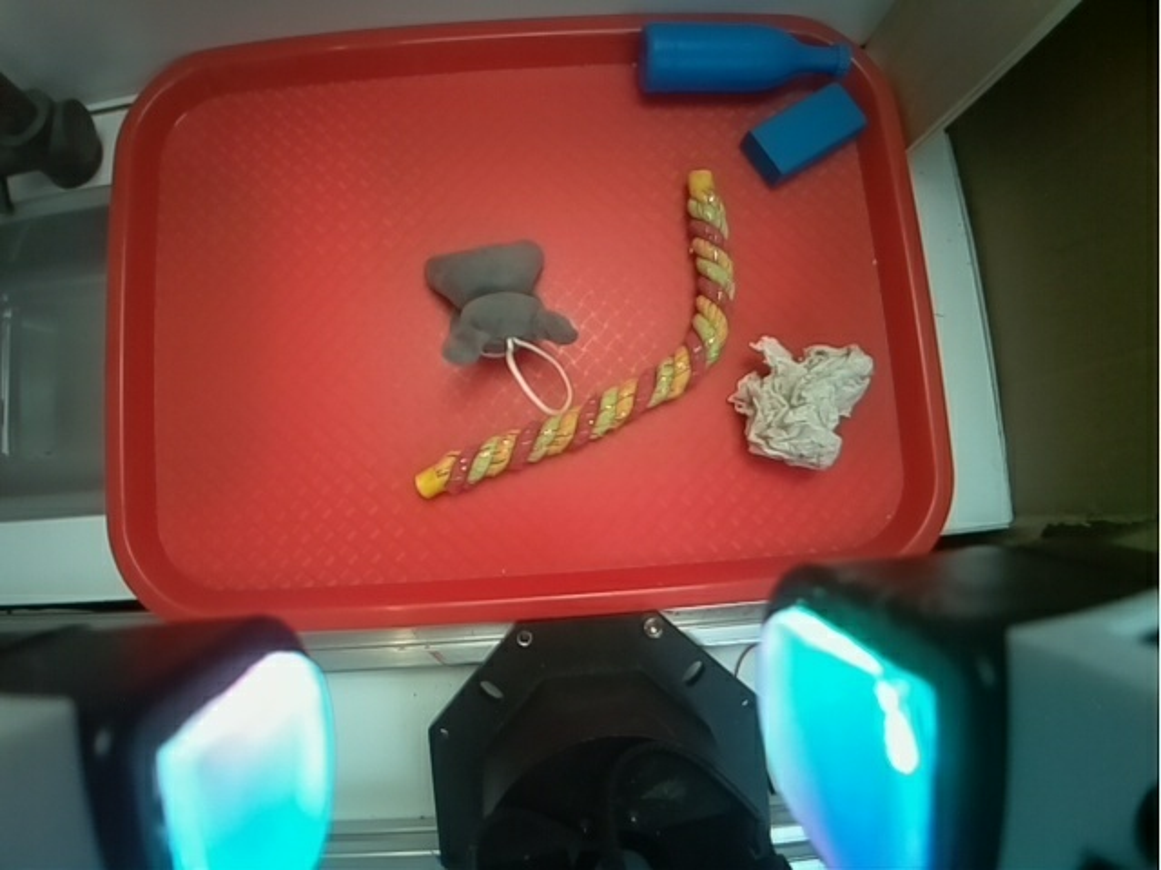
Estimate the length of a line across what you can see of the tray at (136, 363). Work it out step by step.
Real size ≈ 40.2 cm
Edge pixels: (107, 346), (925, 294)
Apparent size = √((925 − 107)² + (346 − 294)²) = 820 px
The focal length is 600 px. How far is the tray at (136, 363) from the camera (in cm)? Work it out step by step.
Depth = focal length × real size / apparent size = 600 × 40.2 / 820 = 29.4 cm
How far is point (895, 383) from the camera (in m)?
0.30
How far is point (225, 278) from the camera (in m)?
0.30
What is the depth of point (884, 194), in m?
0.30
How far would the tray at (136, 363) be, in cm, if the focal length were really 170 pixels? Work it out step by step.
Depth = focal length × real size / apparent size = 170 × 40.2 / 820 = 8.3 cm
